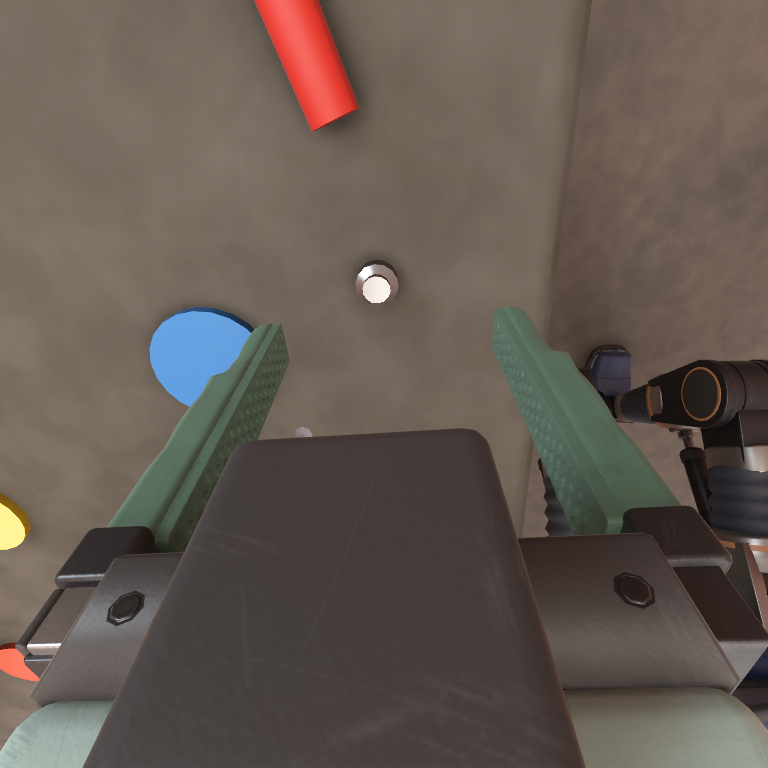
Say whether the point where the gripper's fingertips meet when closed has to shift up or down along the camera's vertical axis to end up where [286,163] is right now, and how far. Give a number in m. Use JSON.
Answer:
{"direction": "up", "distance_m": 0.083}

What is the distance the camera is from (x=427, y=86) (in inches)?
7.11

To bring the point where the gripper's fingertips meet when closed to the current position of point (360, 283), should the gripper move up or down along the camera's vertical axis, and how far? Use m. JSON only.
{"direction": "up", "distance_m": 0.032}

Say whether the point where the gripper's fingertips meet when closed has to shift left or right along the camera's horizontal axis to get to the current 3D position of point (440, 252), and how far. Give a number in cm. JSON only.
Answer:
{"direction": "right", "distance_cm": 2.7}

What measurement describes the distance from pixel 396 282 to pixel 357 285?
2.0 cm

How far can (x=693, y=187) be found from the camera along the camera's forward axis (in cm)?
88.9

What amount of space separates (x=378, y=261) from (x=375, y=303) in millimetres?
21

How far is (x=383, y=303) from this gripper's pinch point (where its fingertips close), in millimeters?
61

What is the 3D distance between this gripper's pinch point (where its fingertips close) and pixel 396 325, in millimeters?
73

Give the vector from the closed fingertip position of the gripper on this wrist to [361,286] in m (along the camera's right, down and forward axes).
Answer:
(-0.013, -0.030, 0.049)

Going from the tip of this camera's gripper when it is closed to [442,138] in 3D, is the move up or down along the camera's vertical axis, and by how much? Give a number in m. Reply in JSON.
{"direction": "up", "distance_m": 0.091}

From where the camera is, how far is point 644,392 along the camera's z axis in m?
0.880

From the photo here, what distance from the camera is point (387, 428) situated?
10.96 inches

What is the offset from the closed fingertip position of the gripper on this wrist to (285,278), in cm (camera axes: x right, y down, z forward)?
(-5.4, -3.7, 5.8)

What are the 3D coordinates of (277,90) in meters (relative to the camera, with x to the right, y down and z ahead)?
(-0.045, -0.125, 0.182)

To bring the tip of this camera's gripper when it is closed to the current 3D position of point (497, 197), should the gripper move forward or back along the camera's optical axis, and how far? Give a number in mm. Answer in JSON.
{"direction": "forward", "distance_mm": 36}

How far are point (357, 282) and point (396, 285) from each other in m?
0.020

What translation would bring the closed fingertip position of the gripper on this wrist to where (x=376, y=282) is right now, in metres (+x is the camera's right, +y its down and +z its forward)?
(-0.005, -0.031, 0.043)

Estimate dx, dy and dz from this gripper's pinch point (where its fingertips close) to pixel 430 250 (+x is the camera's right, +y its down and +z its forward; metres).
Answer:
(0.022, -0.049, 0.049)

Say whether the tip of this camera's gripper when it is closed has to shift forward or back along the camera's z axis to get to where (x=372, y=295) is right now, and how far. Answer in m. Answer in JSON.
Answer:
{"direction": "forward", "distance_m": 0.047}
